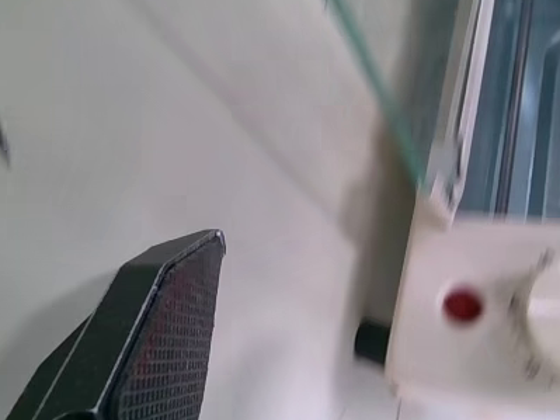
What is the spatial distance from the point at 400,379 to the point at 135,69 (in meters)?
0.126

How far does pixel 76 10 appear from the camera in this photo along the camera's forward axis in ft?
0.347

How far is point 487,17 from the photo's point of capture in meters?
0.193

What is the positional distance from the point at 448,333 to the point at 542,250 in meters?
0.041

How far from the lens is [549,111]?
0.373 meters

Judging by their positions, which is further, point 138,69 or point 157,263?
point 138,69

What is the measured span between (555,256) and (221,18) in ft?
0.412

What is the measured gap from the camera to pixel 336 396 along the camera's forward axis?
213mm

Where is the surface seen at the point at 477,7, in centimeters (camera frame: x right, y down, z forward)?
(6.8, -6.9, 18.7)

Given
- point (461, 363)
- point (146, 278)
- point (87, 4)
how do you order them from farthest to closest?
point (461, 363)
point (87, 4)
point (146, 278)

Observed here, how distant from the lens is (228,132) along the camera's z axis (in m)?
0.150

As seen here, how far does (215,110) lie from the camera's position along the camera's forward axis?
0.144 metres

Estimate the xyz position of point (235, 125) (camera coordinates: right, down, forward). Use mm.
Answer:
(-12, -23, 153)

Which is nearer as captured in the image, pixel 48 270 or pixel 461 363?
pixel 48 270

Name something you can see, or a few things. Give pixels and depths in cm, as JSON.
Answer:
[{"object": "dial panel", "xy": [490, 311], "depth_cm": 17.4}]

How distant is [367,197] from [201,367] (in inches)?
6.28

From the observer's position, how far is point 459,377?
6.81 inches

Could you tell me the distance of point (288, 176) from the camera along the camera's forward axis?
0.183 metres
